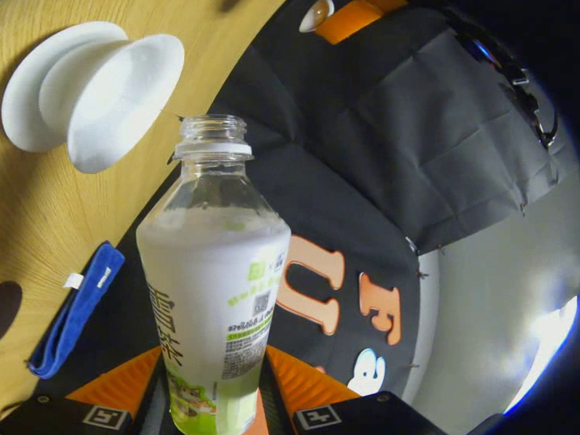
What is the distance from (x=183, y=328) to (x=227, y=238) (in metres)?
0.04

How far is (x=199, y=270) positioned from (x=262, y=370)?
0.08m

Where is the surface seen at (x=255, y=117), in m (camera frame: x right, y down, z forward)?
(-0.092, -0.371, 0.758)

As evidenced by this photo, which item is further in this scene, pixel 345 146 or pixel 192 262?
pixel 345 146

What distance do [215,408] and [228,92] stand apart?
2.834 feet

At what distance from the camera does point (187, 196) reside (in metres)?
0.07

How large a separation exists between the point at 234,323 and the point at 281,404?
4.3 cm

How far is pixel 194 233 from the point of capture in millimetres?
65

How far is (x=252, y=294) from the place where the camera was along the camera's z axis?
7.5 cm

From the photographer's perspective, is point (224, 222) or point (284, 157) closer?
point (224, 222)

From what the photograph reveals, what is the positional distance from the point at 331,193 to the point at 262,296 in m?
0.80

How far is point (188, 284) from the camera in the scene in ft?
0.21

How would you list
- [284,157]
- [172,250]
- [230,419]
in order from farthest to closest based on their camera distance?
[284,157] → [230,419] → [172,250]

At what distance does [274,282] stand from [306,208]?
0.68 metres

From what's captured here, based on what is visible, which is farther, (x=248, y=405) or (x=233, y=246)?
(x=248, y=405)

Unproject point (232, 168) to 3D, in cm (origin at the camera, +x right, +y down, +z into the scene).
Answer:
(-1.9, -2.0, 8.4)

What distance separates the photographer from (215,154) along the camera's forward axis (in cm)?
7.8

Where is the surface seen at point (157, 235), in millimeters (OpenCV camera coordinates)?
(-38, 6, 65)

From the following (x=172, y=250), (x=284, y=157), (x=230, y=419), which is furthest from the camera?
(x=284, y=157)

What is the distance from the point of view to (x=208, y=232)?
0.07 m

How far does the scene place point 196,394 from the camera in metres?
0.08

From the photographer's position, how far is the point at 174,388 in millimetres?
84

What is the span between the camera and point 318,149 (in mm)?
875
